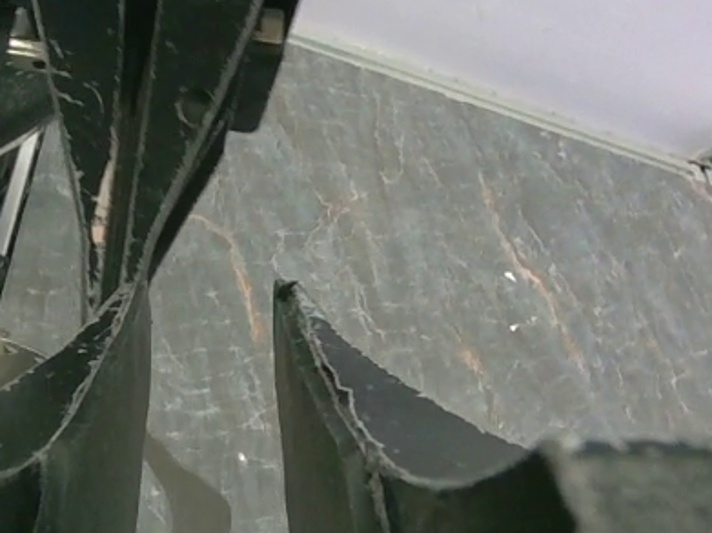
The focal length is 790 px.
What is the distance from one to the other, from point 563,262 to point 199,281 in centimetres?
33.1

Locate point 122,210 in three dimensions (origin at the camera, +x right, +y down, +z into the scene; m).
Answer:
(-0.058, -0.014, 0.188)

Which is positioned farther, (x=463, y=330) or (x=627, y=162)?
(x=627, y=162)

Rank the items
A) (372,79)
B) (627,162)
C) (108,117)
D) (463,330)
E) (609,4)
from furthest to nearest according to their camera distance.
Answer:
(627,162), (609,4), (372,79), (463,330), (108,117)

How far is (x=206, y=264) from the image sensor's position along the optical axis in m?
0.526

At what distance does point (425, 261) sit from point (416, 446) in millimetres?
550

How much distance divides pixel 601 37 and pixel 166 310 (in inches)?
20.82

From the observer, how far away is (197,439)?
1.526 feet

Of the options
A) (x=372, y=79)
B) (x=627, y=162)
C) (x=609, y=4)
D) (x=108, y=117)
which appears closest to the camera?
(x=108, y=117)

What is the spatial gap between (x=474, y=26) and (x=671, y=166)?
25.2 centimetres

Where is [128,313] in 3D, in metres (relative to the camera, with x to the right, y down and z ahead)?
(-0.036, 0.008, 0.123)

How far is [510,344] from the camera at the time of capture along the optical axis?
0.626m

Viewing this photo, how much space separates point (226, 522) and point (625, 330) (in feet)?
1.287

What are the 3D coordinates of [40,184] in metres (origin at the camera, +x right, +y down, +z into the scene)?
(-0.208, -0.054, 0.493)

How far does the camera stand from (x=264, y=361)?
51.3cm

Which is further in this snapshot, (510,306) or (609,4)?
(609,4)

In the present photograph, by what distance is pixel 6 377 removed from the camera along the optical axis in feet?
1.376

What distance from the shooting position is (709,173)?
0.905 meters

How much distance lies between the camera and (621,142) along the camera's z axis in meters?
0.846

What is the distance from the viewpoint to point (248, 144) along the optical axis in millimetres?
596

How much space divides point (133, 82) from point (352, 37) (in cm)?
64.3

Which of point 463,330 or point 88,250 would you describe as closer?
point 88,250

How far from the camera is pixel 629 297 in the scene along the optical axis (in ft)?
2.363
